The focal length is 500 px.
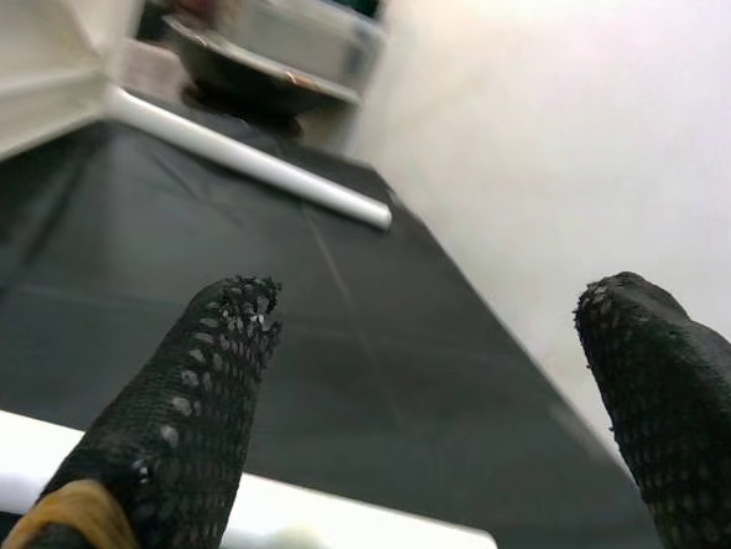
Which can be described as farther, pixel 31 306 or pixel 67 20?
pixel 67 20

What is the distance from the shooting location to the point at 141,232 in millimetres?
434

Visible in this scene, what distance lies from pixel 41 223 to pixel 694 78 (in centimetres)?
57.0

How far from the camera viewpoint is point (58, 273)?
345 millimetres

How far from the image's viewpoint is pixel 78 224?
1.335ft

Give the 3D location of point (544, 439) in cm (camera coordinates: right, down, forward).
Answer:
(14.2, 13.1, 39.9)

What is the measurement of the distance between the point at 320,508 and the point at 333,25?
3.136 ft

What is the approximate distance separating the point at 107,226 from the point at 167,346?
1.309ft

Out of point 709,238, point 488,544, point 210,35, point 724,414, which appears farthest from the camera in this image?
point 210,35

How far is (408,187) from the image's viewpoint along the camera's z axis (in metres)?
0.840

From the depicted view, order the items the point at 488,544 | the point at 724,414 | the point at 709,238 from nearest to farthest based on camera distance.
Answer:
the point at 724,414 < the point at 488,544 < the point at 709,238

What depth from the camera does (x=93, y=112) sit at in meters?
0.586

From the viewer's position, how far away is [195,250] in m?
0.444

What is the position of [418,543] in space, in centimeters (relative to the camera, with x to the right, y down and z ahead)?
(2.5, 12.8, 24.1)

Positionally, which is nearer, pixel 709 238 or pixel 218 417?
pixel 218 417

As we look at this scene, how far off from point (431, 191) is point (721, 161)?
41.8 cm

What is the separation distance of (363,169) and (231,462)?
856mm

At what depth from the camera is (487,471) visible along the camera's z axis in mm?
338

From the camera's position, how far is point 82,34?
49.6 centimetres

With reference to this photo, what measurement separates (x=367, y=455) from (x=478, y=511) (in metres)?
0.074

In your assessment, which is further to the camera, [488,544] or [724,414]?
[488,544]

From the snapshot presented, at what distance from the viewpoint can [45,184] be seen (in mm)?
440

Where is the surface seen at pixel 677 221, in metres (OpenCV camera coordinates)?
(0.281, -0.048, 0.447)
